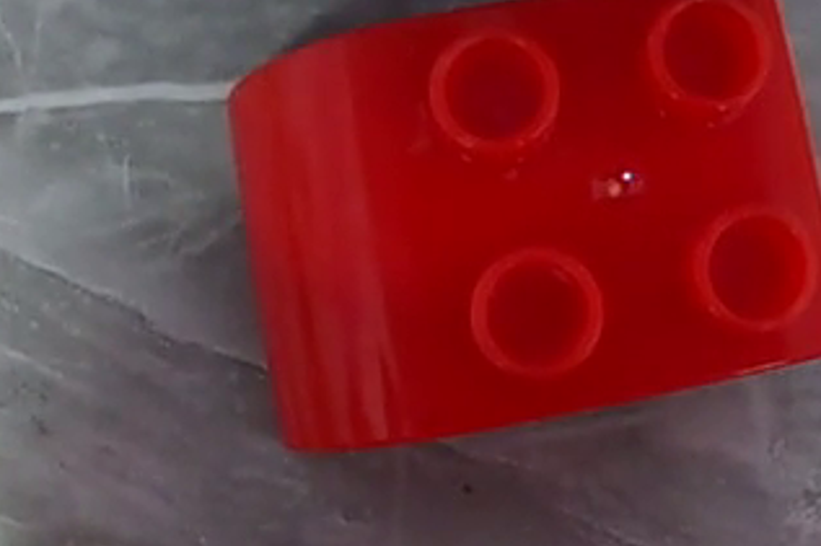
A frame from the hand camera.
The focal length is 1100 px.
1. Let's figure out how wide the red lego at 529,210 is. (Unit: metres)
~0.030 metres
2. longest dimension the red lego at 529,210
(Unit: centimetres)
~4.6 centimetres
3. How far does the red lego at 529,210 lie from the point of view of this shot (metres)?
~0.079 metres
